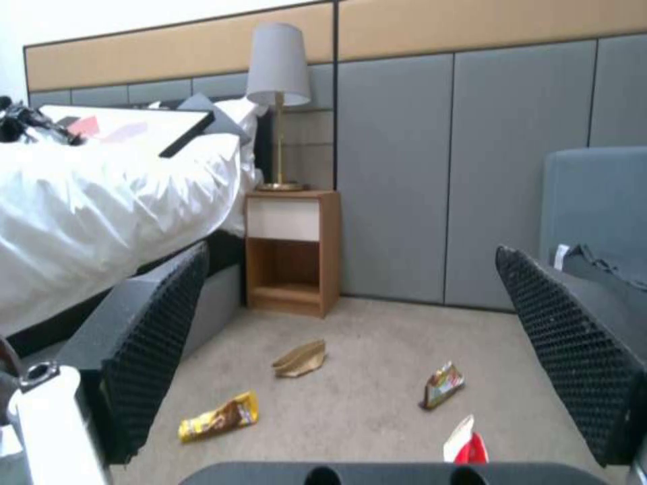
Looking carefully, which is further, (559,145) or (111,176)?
(559,145)

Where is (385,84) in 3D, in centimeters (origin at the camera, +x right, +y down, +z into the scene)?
(31.1, -59.9, 164.9)

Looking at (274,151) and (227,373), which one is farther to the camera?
(274,151)

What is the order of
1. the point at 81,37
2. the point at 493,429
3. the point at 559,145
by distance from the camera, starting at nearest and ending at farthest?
the point at 493,429 < the point at 559,145 < the point at 81,37

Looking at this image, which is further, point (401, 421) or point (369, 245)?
point (369, 245)

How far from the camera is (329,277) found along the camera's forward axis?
1693 millimetres

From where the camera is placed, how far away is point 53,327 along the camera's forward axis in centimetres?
82.0

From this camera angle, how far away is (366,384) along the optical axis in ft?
3.406

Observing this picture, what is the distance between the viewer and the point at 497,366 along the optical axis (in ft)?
3.710

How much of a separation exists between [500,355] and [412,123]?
0.896 metres

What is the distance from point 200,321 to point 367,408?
71.6 centimetres

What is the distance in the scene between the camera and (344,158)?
1.791m

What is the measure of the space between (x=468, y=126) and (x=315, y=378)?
3.716ft

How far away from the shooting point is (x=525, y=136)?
146.6 cm

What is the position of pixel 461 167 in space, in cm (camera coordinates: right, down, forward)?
(67.1, -27.6, 158.5)

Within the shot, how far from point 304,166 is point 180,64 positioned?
87.9 centimetres

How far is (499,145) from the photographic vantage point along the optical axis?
151.1 centimetres

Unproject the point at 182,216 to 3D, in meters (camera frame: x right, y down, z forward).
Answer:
(-0.484, -0.069, 1.132)

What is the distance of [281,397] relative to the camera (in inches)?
38.60

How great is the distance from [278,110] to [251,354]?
92.9cm

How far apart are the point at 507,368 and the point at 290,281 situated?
1.134 meters

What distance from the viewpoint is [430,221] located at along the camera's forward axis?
168.1cm

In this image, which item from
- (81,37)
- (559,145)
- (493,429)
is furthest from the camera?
(81,37)
